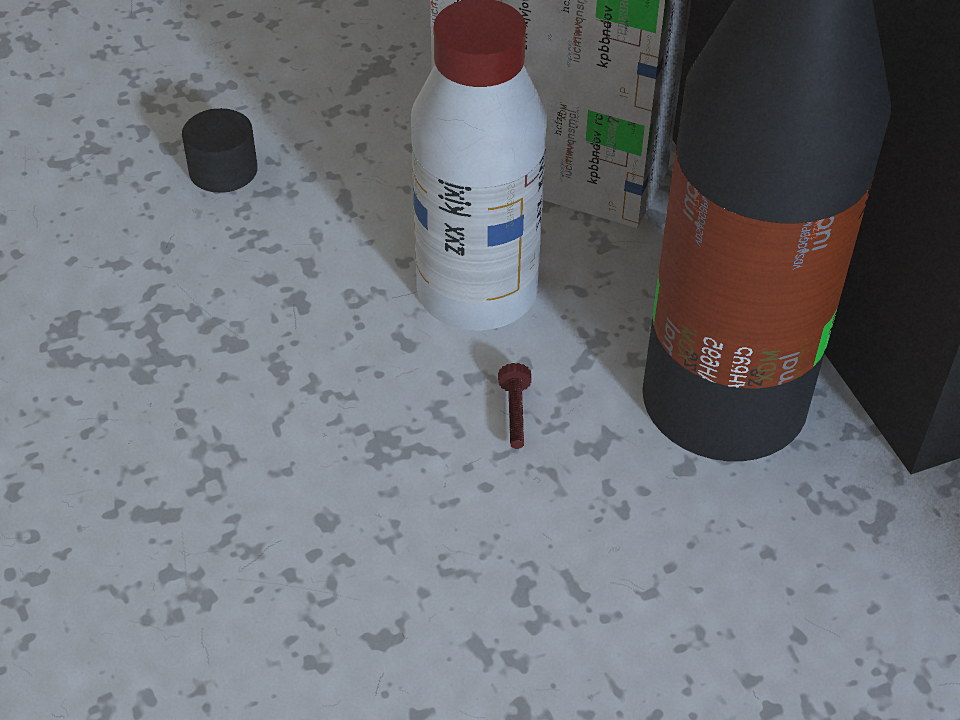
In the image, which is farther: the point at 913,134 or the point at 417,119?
the point at 417,119

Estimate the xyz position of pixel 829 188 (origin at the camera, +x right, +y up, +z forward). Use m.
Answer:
(0.100, 0.049, 0.429)

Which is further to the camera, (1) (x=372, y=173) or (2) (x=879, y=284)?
(1) (x=372, y=173)

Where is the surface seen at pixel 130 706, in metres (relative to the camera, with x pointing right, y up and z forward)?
(-0.107, -0.106, 0.461)

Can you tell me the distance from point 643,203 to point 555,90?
0.061 metres

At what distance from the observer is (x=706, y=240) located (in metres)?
0.454

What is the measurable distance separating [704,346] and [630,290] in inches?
3.78

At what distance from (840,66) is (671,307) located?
4.28 inches

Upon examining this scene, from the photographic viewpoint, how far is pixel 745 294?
46.1cm

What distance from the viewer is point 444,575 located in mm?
492

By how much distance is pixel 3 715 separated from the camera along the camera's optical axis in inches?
18.04

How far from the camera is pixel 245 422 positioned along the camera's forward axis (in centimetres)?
53.4

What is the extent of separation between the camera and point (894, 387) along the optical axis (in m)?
0.515

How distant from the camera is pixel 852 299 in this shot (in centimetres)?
52.6

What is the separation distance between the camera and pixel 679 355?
1.633ft

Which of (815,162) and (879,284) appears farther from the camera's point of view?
(879,284)

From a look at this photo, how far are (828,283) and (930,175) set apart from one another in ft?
0.147

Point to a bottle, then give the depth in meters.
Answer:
[478, 170], 0.503 meters
